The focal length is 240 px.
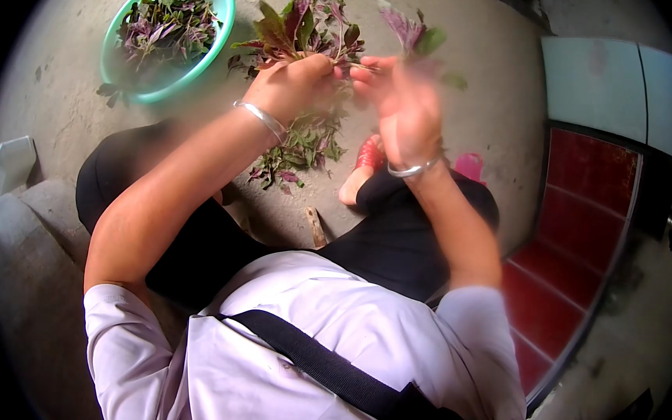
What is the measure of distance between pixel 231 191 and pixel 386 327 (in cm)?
55.2

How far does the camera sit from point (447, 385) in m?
0.14

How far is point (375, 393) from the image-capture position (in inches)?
5.23

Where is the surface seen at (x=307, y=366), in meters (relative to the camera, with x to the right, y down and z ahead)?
(-0.023, 0.118, 0.154)

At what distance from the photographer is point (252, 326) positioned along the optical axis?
182mm

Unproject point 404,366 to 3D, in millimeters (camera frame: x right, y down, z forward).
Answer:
(54, 127, 159)

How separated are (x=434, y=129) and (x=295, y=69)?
14.4 centimetres

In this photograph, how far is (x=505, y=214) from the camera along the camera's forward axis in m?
1.08

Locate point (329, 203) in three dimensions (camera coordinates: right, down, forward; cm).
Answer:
(-1.9, -1.9, 72.7)

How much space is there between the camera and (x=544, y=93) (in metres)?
0.97

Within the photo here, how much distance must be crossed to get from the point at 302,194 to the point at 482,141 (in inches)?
32.07

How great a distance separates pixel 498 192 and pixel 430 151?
1.08 m

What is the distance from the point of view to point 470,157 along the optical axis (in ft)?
2.68

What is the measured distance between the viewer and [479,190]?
34.7 cm

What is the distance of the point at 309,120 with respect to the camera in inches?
23.92

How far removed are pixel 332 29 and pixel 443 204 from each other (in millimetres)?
599

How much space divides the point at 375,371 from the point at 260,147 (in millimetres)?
210

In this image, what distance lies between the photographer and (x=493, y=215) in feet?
1.12
